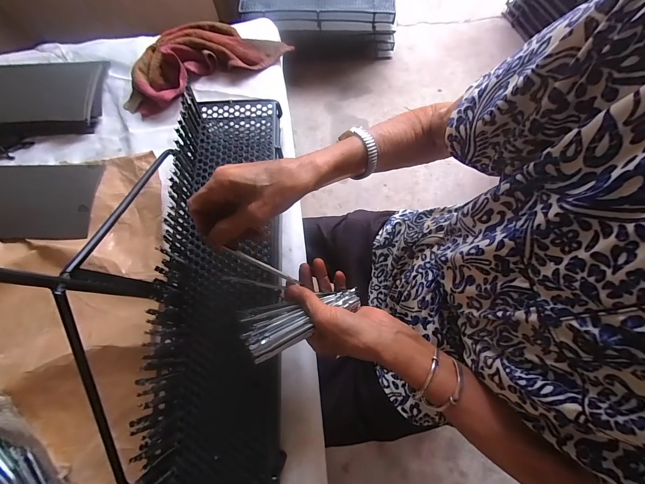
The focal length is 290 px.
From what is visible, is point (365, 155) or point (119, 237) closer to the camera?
point (365, 155)

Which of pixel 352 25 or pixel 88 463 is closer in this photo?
pixel 88 463

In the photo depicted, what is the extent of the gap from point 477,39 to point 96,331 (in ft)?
6.371

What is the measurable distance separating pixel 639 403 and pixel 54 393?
0.637 meters

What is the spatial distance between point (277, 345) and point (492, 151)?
1.004 ft

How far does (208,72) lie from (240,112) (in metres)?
0.215

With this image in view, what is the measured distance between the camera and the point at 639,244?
0.156 metres

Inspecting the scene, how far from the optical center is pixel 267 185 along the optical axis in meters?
0.279

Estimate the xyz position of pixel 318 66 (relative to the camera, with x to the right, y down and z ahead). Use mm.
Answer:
(-18, -861, 1412)

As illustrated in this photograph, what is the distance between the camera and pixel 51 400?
41.5cm

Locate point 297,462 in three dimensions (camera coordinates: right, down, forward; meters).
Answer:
(-0.035, 0.306, 0.399)

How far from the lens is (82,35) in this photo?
128.5 cm

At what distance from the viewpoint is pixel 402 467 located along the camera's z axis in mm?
925

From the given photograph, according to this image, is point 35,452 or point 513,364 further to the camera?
point 35,452

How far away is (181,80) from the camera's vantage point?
0.565m

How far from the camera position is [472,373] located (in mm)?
304

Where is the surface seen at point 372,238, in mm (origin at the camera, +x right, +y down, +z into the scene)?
(97, -6, 561)

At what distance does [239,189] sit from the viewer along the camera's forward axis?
27.6 centimetres

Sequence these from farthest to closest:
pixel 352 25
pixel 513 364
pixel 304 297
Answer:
pixel 352 25 > pixel 304 297 > pixel 513 364

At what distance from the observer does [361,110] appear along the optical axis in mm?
1349

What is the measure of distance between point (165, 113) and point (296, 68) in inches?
39.94

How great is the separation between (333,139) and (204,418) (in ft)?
3.907

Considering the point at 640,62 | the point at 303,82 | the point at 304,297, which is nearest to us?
the point at 640,62
